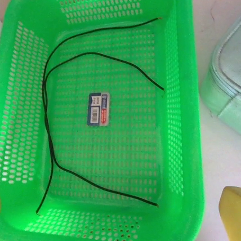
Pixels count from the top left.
(1) Which is farther from the spot the photo was taken from, the green perforated plastic basket at (180, 96) or the spot at (81, 85)?
[A] the green perforated plastic basket at (180, 96) [B] the spot at (81, 85)
Solution: B
(2) Estimate the true distance between the spot at (113, 46) and the green perforated plastic basket at (180, 96).
[A] 26.6 cm [B] 12.2 cm [C] 18.0 cm [D] 39.2 cm
Solution: C
(3) Checking: how far is the spot at (113, 46) from my camera right now?
[A] 18.9 cm [B] 74.9 cm [C] 37.6 cm
Solution: C
(4) please estimate depth for the spot at (237, 91)
[A] 52.1 cm [B] 113.7 cm [C] 23.9 cm [D] 10.9 cm
Solution: C
